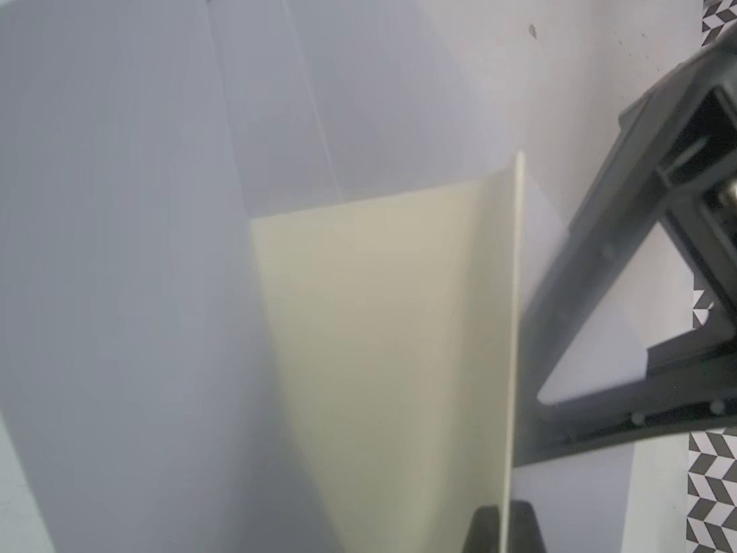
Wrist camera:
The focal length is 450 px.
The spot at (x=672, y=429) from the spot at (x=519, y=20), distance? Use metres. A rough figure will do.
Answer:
0.36 metres
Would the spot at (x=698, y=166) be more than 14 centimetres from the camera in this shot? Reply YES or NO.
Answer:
NO
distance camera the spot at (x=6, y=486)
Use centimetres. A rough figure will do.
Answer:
17 centimetres
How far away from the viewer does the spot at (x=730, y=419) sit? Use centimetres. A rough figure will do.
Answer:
9 centimetres
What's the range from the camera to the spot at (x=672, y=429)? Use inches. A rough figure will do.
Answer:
4 inches
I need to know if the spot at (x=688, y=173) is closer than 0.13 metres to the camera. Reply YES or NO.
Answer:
YES
